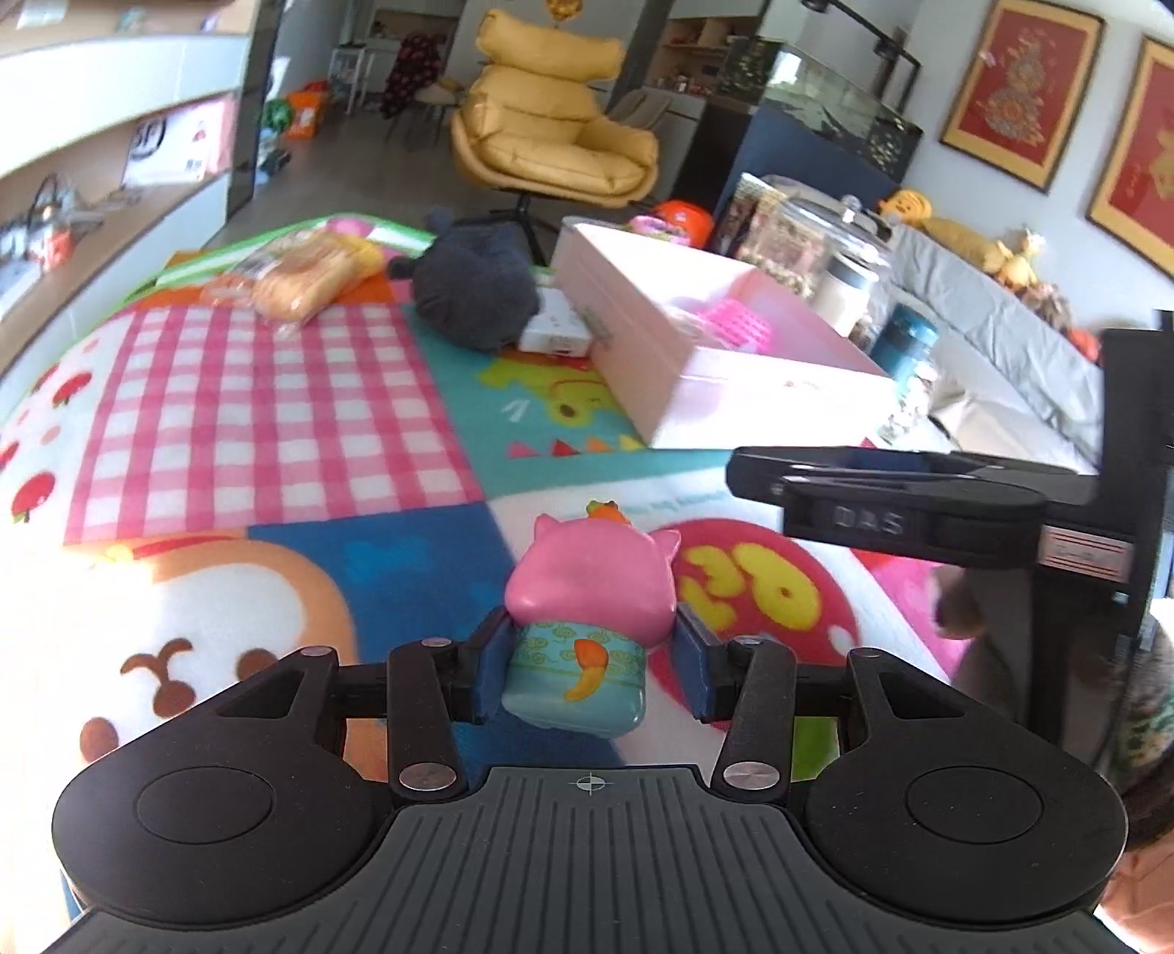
**Under the convention that brightness falls off with distance from the lens in a depth image, which object shows up more brightly, the pink pig toy or the black plush?**
the pink pig toy

**In a depth map coloured red for near and blue for far, would the black plush be bluer than the pink pig toy?**
yes

**Mirror this picture across its horizontal midline: is the pink box at pixel 813,392 now right or left of centre?**
right

